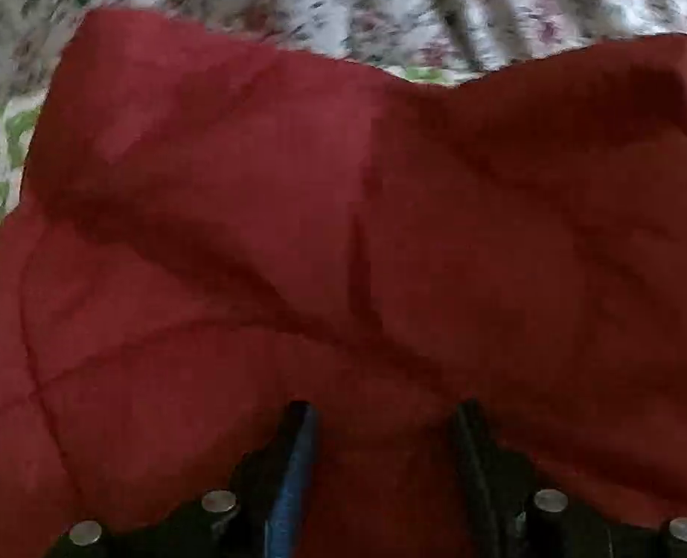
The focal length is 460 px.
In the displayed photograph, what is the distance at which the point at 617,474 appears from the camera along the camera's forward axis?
0.094 meters

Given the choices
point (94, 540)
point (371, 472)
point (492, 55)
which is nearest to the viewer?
point (94, 540)

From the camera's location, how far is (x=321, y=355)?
12.1cm

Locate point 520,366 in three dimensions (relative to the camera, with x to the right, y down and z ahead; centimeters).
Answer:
(4.6, 2.3, 11.3)

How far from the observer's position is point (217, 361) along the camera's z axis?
119 millimetres

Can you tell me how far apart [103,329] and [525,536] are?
0.394 ft

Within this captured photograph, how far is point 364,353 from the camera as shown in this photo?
121 millimetres

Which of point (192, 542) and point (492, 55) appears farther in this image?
point (492, 55)

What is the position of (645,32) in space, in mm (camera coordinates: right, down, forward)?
(277, -239, 319)

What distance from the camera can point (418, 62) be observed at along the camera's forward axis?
1.096 feet

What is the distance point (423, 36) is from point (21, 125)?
1.067 ft

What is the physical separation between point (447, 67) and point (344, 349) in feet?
0.991

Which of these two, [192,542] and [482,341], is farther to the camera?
[482,341]

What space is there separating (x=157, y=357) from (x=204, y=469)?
1.35 inches

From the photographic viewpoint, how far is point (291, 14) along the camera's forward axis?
0.289 meters

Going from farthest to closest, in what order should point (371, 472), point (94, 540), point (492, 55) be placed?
point (492, 55), point (371, 472), point (94, 540)

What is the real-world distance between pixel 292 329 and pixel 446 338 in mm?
42

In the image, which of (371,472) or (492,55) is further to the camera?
(492,55)

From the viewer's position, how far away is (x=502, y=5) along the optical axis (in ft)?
1.005

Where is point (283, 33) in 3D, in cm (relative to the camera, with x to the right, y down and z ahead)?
(-4.6, -17.7, 29.8)

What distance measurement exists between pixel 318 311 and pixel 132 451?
63 mm

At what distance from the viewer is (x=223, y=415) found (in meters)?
0.111

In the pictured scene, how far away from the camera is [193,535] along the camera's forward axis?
0.065 metres
